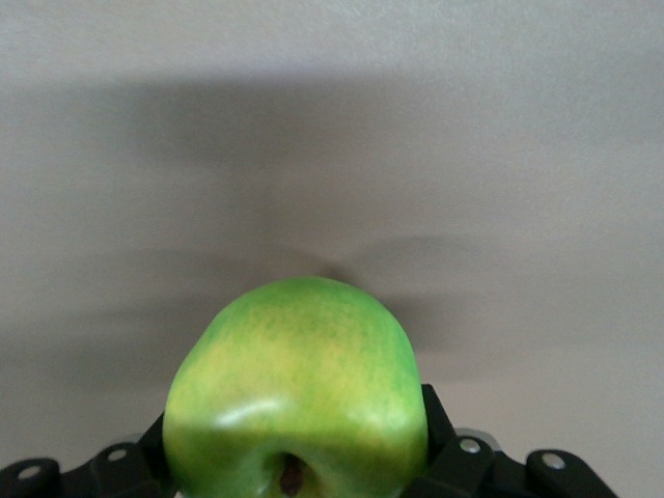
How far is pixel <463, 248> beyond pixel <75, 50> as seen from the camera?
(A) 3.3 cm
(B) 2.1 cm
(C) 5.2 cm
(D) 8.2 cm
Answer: A
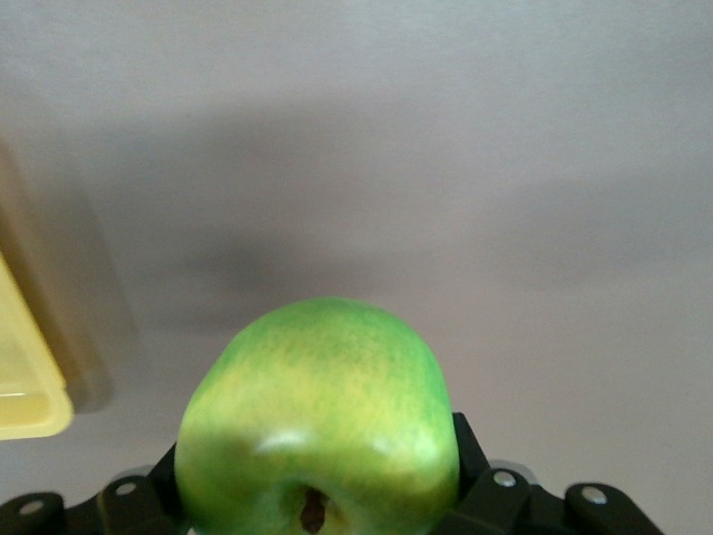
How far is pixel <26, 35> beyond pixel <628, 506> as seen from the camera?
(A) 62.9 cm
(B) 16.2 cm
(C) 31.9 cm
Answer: B
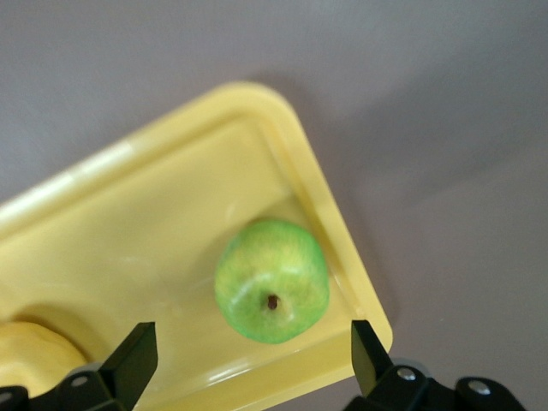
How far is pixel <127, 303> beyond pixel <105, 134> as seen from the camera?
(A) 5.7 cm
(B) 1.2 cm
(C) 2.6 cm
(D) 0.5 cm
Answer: A
